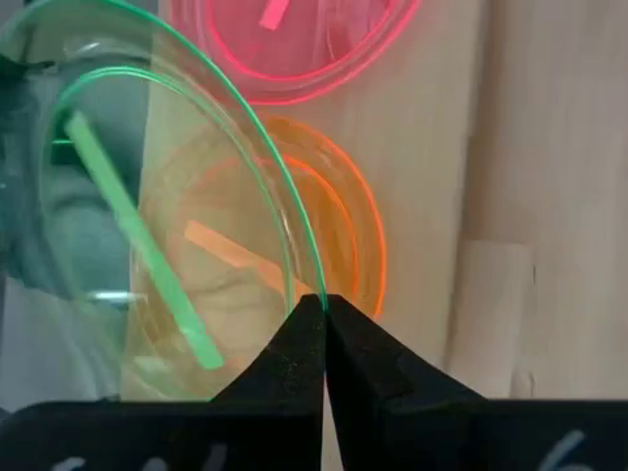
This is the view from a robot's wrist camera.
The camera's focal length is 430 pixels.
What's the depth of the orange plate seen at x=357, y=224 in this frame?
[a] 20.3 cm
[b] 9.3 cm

[a]

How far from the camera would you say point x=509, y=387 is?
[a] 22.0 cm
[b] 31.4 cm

[b]

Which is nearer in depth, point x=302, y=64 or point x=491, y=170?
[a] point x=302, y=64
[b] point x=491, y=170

[a]

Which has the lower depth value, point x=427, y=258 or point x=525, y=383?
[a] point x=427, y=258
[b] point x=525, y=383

[a]

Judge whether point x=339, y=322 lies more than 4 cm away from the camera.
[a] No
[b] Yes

[b]

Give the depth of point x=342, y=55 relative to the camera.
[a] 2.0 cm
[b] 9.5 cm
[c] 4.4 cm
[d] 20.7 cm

[d]

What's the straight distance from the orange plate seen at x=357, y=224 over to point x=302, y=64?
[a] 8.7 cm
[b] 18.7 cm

[a]

